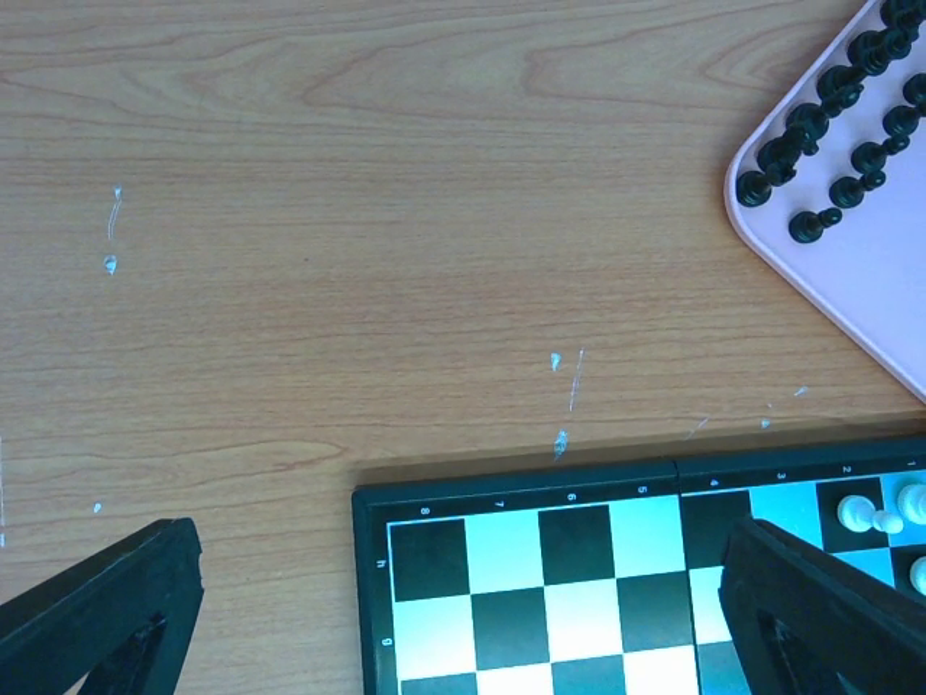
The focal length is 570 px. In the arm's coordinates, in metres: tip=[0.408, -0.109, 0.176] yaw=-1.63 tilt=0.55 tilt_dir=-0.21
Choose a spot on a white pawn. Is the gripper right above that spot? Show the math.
White pawn: at (857, 513)
Where the gripper would land: (428, 465)
Offset right in the image ≈ 0.187 m
Offset up in the image ≈ -0.020 m
Image right, in the arm's axes = (cos(yaw), sin(yaw)) = (cos(-1.63), sin(-1.63)) = (-0.059, -0.998)
Image up, in the arm's axes = (-sin(yaw), cos(yaw)) = (0.998, -0.059)
Move = offset right × image right + offset up × image up = 0.187 × (-0.059, -0.998) + (-0.020) × (0.998, -0.059) = (-0.031, -0.185) m
Goal = tip + move = (0.408, -0.109) + (-0.031, -0.185) = (0.377, -0.294) m
Distance to move = √((-0.031)² + (-0.185)²) = 0.188 m
Lined up (within 0.02 m)? 0.188 ≥ 0.02, so no
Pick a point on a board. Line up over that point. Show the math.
Board: at (565, 582)
Where the gripper would land: (428, 465)
Offset right in the image ≈ 0.058 m
Offset up in the image ≈ -0.049 m
Image right, in the arm's axes = (cos(yaw), sin(yaw)) = (cos(-1.63), sin(-1.63)) = (-0.059, -0.998)
Image up, in the arm's axes = (-sin(yaw), cos(yaw)) = (0.998, -0.059)
Move = offset right × image right + offset up × image up = 0.058 × (-0.059, -0.998) + (-0.049) × (0.998, -0.059) = (-0.052, -0.055) m
Goal = tip + move = (0.408, -0.109) + (-0.052, -0.055) = (0.356, -0.164) m
Distance to move = √((-0.052)² + (-0.055)²) = 0.076 m
Lined up to begin with (within 0.02 m)? 0.076 ≥ 0.02, so no
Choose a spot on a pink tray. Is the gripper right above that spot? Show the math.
Pink tray: at (863, 274)
Where the gripper would land: (428, 465)
Offset right in the image ≈ 0.213 m
Offset up in the image ≈ 0.091 m
Image right, in the arm's axes = (cos(yaw), sin(yaw)) = (cos(-1.63), sin(-1.63)) = (-0.059, -0.998)
Image up, in the arm's axes = (-sin(yaw), cos(yaw)) = (0.998, -0.059)
Move = offset right × image right + offset up × image up = 0.213 × (-0.059, -0.998) + 0.091 × (0.998, -0.059) = (0.078, -0.218) m
Goal = tip + move = (0.408, -0.109) + (0.078, -0.218) = (0.486, -0.327) m
Distance to move = √(0.078² + (-0.218)²) = 0.232 m
Lined up (within 0.02 m)? 0.232 ≥ 0.02, so no
